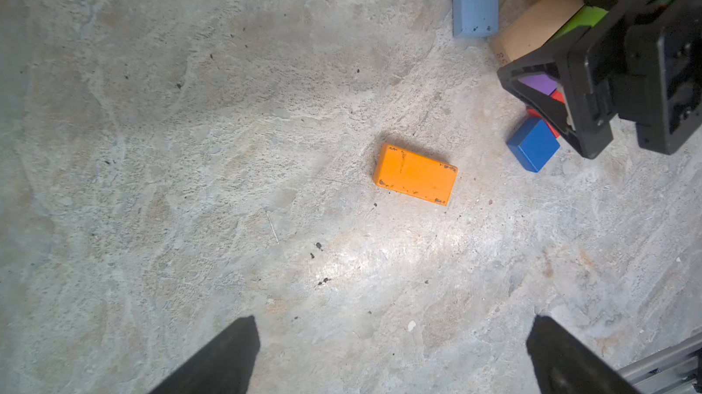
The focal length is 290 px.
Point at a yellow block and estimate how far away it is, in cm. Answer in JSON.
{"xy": [407, 173], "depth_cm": 20.8}
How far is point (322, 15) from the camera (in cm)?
19.2
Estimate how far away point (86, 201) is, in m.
0.175
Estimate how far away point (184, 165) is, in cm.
18.5
